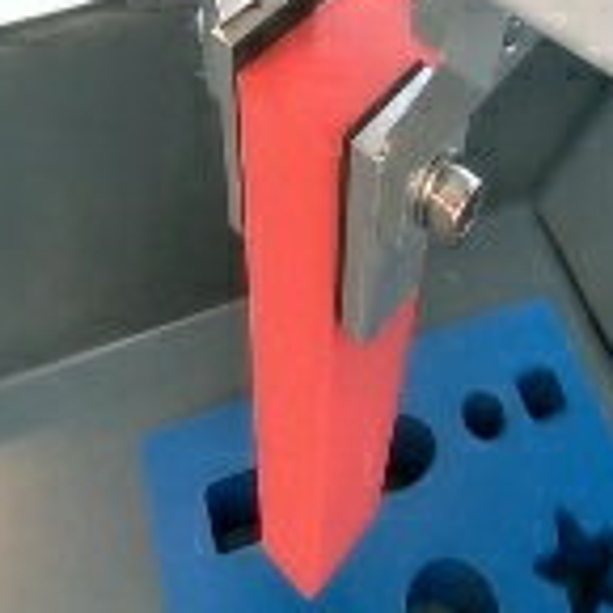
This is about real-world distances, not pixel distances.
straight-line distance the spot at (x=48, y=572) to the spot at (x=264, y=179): 277 millimetres
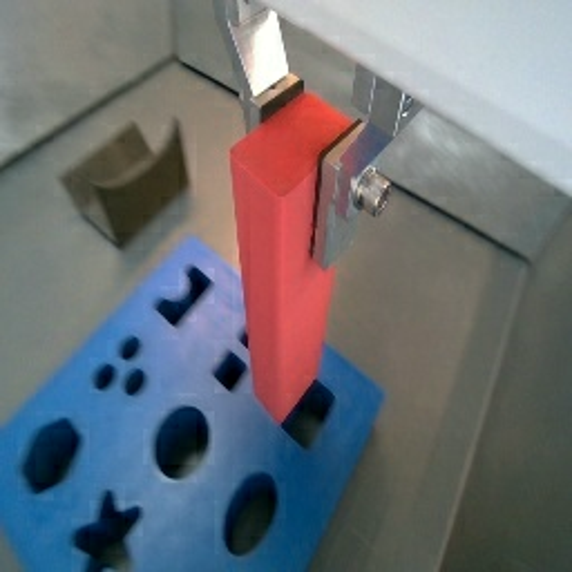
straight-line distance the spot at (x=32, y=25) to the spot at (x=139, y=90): 159 millimetres
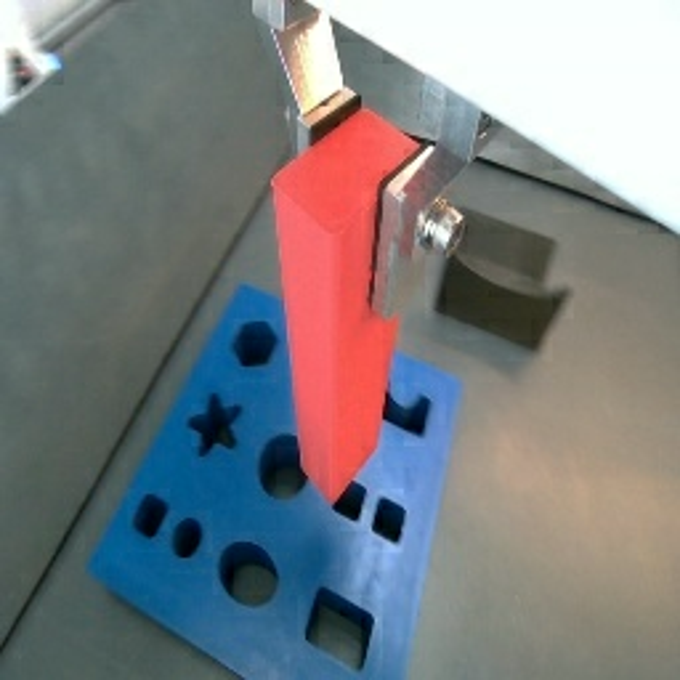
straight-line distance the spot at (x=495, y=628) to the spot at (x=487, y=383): 176 millimetres
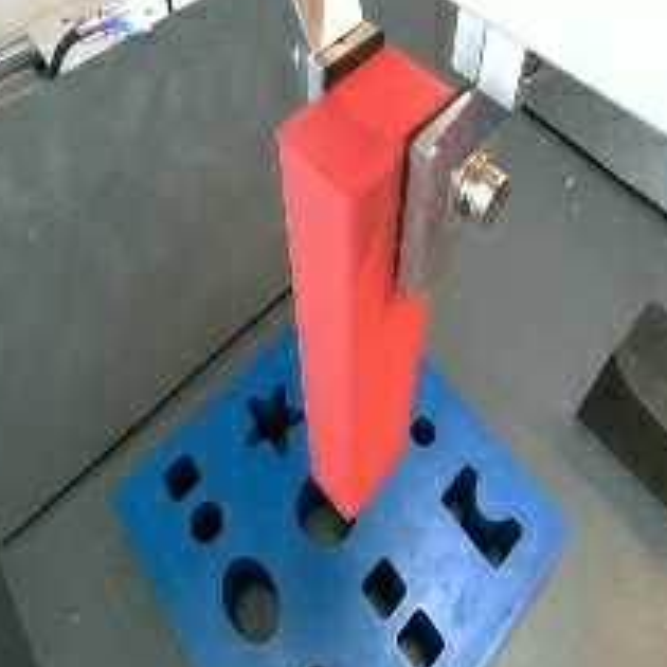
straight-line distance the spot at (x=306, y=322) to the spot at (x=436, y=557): 214 millimetres
